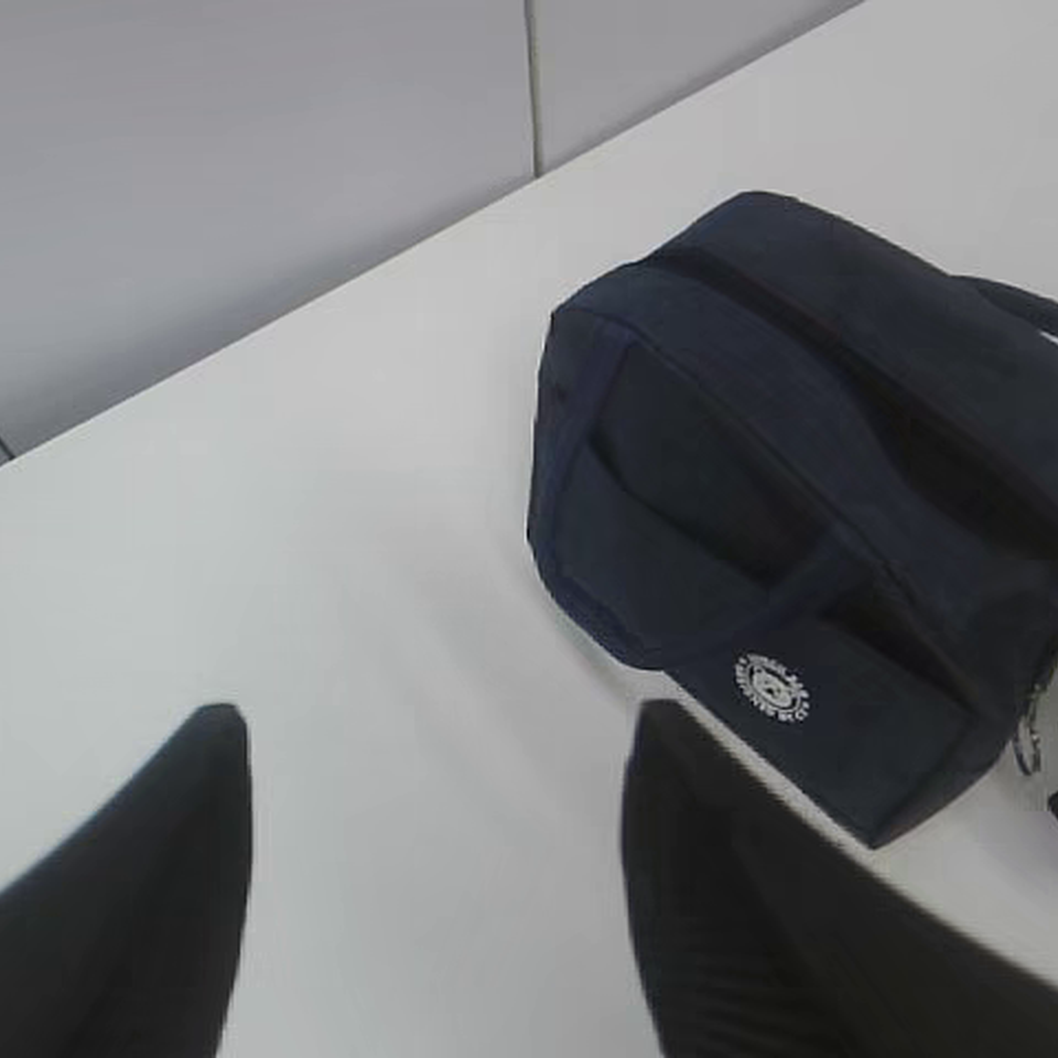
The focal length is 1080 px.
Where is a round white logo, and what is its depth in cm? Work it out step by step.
Position in the image: (770, 684)
Endpoints: (739, 660), (805, 716)
Size in pixels = √((805 - 739)² + (716 - 660)²) = 87 px
True size ≈ 3.3 cm
Depth = focal length × true size / size in pixels = 1080 × 3.3 / 87 = 41.0 cm
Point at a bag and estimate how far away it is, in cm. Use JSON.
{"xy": [827, 457], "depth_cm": 35.8}
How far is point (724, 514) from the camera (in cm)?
39.8
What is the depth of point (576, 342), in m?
0.422
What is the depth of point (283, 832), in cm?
51.3
